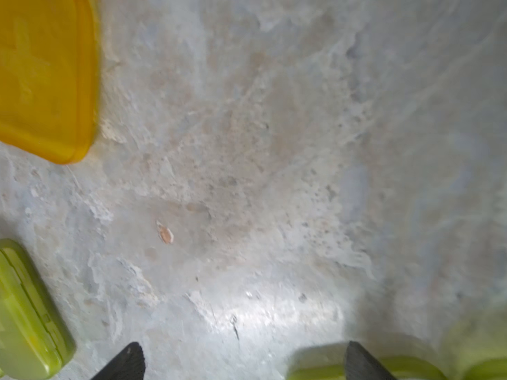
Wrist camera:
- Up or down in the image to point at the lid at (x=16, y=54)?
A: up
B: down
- A
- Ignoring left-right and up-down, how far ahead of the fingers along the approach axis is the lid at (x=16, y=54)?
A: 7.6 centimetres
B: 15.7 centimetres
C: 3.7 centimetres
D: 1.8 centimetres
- A
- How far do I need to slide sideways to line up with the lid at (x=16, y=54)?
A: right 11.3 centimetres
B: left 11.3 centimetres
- B
